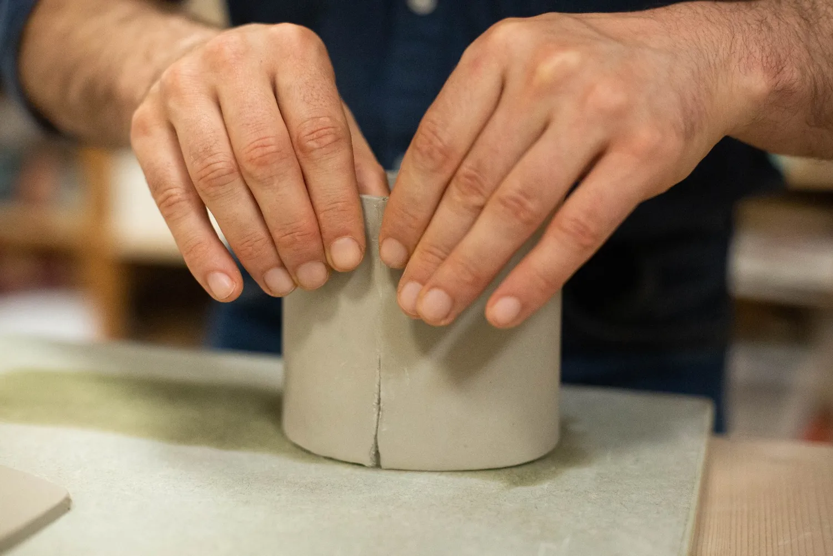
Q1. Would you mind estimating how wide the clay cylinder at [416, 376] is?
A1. roughly 10.2 centimeters

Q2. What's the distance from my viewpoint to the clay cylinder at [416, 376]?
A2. roughly 41.3 centimeters

